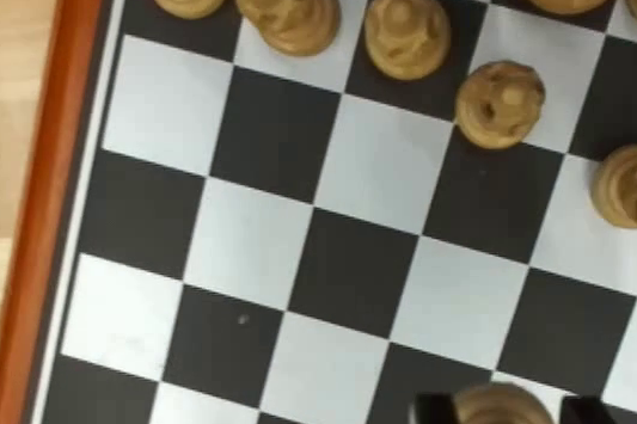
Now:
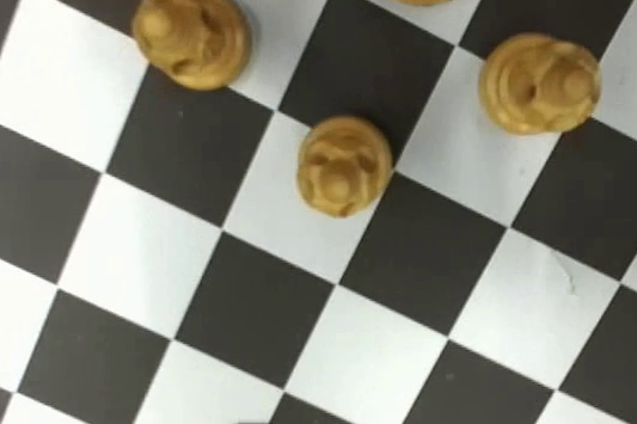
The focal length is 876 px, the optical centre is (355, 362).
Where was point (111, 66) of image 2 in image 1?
[419, 145]
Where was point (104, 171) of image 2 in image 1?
[421, 234]
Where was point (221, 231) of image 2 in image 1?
[528, 267]
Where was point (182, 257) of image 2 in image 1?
[495, 297]
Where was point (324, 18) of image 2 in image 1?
[600, 66]
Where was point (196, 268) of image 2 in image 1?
[509, 304]
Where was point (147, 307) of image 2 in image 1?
[469, 346]
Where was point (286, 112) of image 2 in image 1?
[575, 153]
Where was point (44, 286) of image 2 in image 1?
[378, 342]
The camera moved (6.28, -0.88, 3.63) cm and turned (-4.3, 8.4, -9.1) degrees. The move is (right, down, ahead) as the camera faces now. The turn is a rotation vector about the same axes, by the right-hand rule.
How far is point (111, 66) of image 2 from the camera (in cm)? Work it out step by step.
Match in image 1: (419, 145)
Lens distortion: small
Corrected for the turn = (419, 145) rotated by (4.3, -8.4, 9.1) degrees = (330, 78)
Parallax in x = 330 - 111 = 219 px
Pixels from centre = 330 - 355 = -25 px
Depth = (focal length * move right - pixels from centre * move ahead) / parallax = (876 * 6.28 - (-25) * 3.63) / 219 = (5501.28 - (-90.75)) / 219 = 5592.03 / 219 = 25.5 cm
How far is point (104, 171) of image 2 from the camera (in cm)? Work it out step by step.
Match in image 1: (421, 234)
Lens distortion: small
Corrected for the turn = (421, 234) rotated by (4.3, -8.4, 9.1) degrees = (318, 168)
Parallax in x = 318 - 104 = 214 px
Pixels from centre = 318 - 355 = -37 px
Depth = (focal length * move right - pixels from centre * move ahead) / parallax = (876 * 6.28 - (-37) * 3.63) / 214 = (5501.28 - (-134.31)) / 214 = 5635.59 / 214 = 26.3 cm
